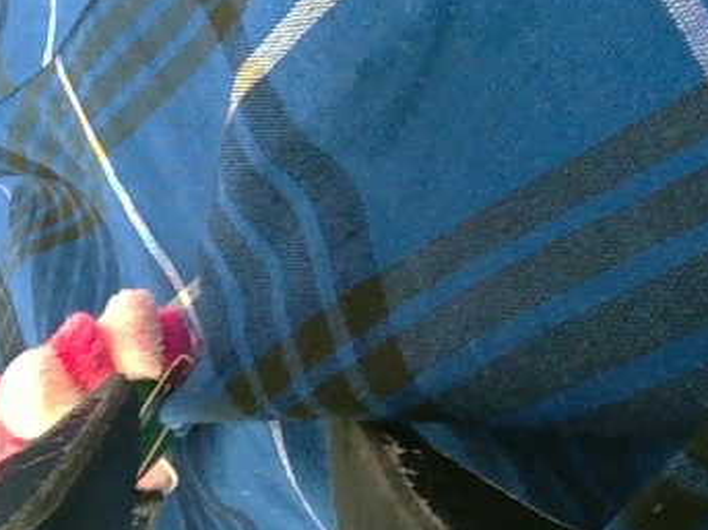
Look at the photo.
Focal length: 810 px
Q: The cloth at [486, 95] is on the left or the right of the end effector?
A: Right
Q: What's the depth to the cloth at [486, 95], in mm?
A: 101 mm
